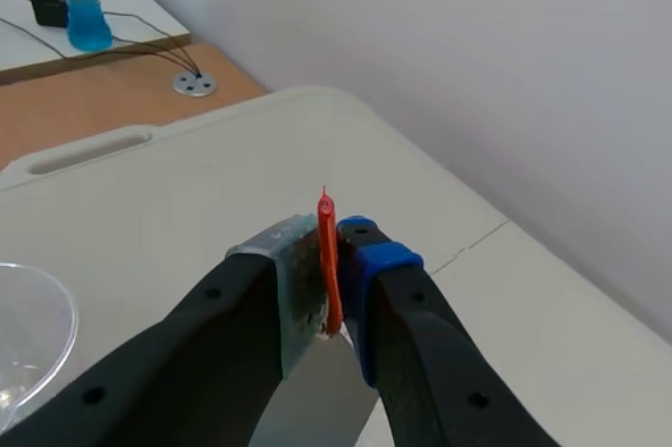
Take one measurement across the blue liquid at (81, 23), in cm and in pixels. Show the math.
Physical size ≈ 6.0 cm
Opposite edges: (67, 24), (105, 22)
Size in pixels = √((105 − 67)² + (24 − 22)²) = 38 px
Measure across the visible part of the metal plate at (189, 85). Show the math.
Physical size ≈ 7.0 cm
Opposite edges: (174, 83), (216, 86)
Size in pixels = √((216 − 174)² + (86 − 83)²) = 42 px
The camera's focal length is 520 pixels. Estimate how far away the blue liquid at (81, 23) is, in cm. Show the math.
Depth = focal length × physical size ÷ size in pixels = 520 × 6.0 ÷ 38 = 82.1 cm
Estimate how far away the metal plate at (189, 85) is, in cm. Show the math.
Depth = focal length × physical size ÷ size in pixels = 520 × 7.0 ÷ 42 = 86.7 cm
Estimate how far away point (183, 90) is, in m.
0.875
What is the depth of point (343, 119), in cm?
55.2
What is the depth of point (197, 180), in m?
0.448
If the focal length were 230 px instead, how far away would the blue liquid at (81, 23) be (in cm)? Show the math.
Depth = focal length × physical size ÷ size in pixels = 230 × 6.0 ÷ 38 = 36.3 cm
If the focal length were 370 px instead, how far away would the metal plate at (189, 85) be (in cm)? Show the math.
Depth = focal length × physical size ÷ size in pixels = 370 × 7.0 ÷ 42 = 61.7 cm
